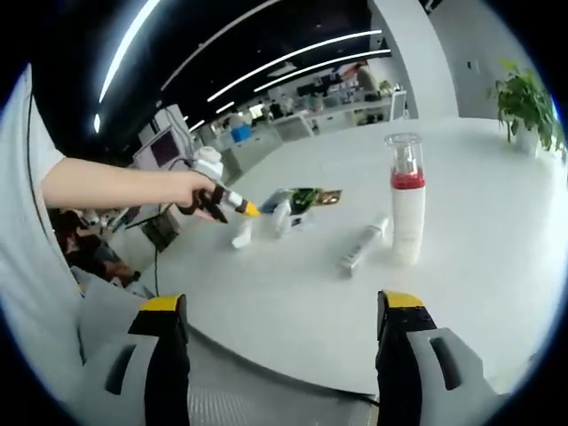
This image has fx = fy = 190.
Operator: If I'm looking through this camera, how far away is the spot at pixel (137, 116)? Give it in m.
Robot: around 0.477 m
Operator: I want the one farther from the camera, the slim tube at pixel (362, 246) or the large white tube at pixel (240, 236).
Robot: the large white tube
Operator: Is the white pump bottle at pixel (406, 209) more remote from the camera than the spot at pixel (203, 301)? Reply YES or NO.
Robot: NO
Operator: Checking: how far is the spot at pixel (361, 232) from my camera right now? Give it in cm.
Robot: around 30.1 cm
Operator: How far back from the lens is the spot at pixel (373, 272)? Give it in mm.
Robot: around 226 mm
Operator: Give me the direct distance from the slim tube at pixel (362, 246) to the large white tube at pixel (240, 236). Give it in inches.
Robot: around 9.8 in
